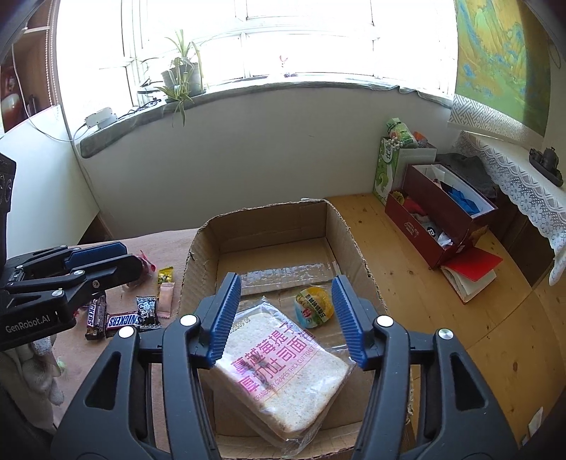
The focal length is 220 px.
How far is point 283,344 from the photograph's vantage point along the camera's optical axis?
15.1 cm

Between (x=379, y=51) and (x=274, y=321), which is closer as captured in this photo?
(x=274, y=321)

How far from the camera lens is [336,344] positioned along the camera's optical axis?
0.184m

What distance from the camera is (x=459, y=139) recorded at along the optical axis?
2.227 ft

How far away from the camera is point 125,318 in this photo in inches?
7.82

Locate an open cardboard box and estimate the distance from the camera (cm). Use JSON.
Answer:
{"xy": [268, 219], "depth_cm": 28.2}

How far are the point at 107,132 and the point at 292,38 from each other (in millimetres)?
1132

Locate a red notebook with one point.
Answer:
(470, 265)

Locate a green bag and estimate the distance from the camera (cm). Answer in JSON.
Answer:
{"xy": [401, 133], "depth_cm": 59.6}

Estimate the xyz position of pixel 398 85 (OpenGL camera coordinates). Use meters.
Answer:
(0.390, 0.473, -0.559)

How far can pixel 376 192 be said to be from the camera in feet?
2.662

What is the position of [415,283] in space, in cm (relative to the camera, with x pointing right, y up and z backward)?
(35.5, -16.1, -50.1)

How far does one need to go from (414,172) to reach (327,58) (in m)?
1.006

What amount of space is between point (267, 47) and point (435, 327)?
59.34 inches

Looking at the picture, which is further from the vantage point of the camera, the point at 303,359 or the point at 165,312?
the point at 165,312

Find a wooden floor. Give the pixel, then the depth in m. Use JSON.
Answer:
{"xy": [442, 318], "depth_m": 0.405}

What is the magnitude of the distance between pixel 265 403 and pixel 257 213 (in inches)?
8.45

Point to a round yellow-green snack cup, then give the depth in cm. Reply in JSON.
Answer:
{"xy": [313, 306], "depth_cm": 20.5}

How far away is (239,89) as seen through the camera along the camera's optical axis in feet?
1.779

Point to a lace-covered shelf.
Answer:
(516, 176)

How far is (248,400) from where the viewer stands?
0.109 meters

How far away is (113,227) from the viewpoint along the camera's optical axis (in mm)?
753

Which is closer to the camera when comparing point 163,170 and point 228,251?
point 228,251
